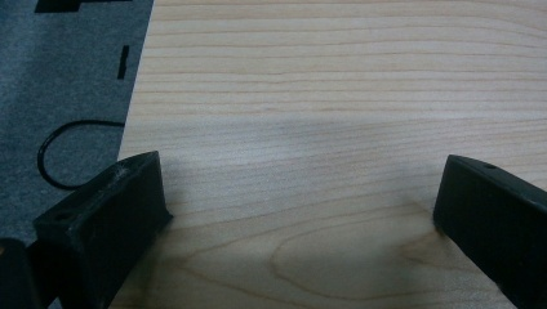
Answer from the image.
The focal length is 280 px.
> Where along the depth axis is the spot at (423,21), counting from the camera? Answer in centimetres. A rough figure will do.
14 cm
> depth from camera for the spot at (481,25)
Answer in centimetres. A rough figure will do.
14 cm
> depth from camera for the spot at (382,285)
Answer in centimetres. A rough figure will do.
9 cm
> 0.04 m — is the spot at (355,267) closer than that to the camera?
no
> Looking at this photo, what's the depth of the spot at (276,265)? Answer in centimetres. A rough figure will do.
9 cm
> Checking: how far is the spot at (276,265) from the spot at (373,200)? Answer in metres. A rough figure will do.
0.04 m
